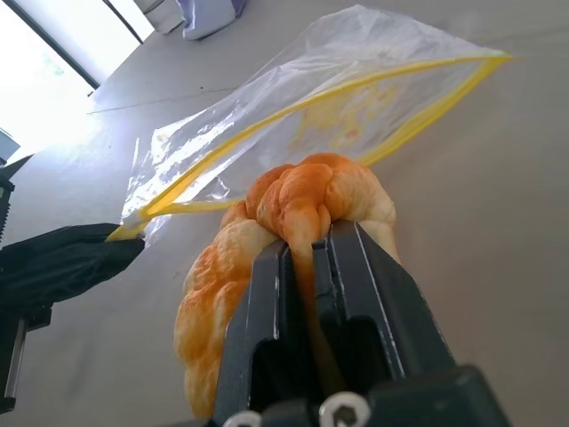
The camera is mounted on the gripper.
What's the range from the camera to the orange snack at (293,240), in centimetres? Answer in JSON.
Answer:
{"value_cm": 8.7}
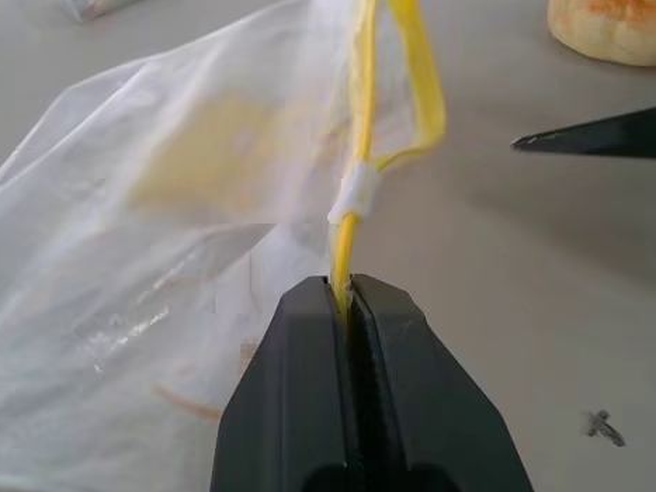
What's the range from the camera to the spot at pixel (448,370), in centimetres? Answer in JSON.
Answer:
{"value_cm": 7.0}
